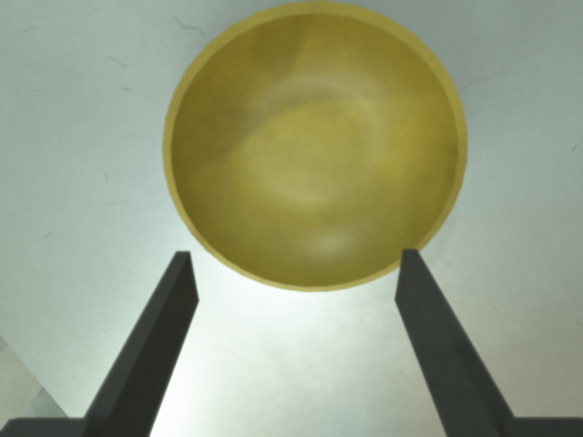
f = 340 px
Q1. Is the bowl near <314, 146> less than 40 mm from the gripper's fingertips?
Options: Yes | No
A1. No

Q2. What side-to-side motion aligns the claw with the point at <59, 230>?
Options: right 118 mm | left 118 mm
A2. left 118 mm

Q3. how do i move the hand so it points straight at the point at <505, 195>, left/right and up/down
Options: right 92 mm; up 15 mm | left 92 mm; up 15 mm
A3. right 92 mm; up 15 mm

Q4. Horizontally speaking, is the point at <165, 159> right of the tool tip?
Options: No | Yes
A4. No

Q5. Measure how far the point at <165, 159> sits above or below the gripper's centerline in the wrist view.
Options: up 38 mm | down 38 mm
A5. up 38 mm

